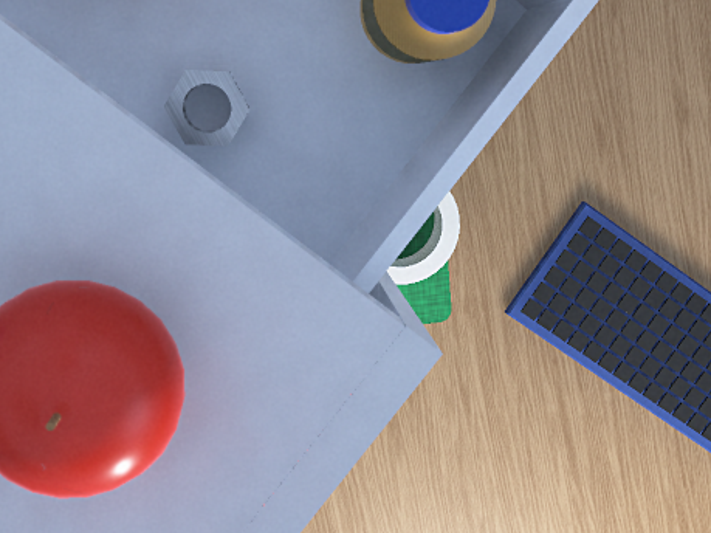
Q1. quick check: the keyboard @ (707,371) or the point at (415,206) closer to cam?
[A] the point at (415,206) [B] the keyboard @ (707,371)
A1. A

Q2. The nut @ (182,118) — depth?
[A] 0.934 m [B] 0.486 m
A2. B

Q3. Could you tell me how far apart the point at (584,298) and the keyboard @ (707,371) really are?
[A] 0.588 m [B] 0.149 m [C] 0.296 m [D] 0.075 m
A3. B

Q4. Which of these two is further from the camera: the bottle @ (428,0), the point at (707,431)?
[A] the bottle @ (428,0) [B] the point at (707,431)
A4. B

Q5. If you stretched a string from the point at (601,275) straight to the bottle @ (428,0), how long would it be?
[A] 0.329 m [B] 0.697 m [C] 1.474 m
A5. B

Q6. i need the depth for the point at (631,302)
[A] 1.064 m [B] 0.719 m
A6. A

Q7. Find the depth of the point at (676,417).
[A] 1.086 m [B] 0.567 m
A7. A

